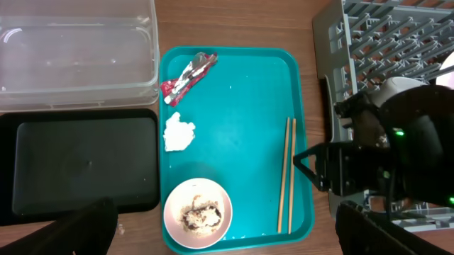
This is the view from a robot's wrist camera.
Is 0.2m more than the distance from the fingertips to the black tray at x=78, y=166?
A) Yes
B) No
B) No

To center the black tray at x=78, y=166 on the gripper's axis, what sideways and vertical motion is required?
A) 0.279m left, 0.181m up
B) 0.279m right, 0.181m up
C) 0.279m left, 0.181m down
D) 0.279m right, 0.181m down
C) 0.279m left, 0.181m down

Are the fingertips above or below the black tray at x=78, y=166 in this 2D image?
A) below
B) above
A) below

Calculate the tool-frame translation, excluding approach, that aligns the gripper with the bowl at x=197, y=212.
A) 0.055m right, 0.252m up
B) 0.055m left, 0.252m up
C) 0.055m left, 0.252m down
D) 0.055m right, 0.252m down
C) 0.055m left, 0.252m down

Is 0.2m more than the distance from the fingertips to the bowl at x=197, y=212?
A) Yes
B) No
B) No

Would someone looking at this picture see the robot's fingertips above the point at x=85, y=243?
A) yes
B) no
A) yes

